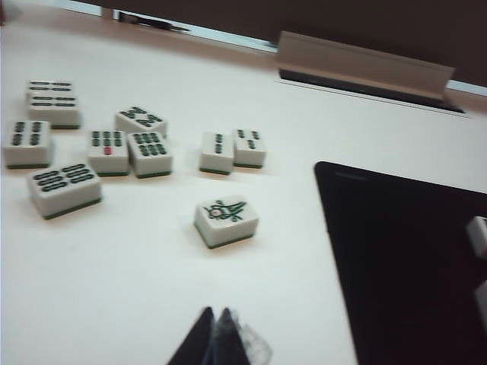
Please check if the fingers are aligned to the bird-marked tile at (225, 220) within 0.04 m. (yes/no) No.
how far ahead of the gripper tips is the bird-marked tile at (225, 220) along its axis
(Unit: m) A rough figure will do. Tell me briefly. Something like 0.16 m.
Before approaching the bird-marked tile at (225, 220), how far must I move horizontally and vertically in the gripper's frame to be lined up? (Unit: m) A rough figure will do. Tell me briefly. You'd move 0.01 m to the left and 0.08 m down.
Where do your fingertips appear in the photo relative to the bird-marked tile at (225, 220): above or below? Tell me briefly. In the photo, the fingertips are below the bird-marked tile at (225, 220).
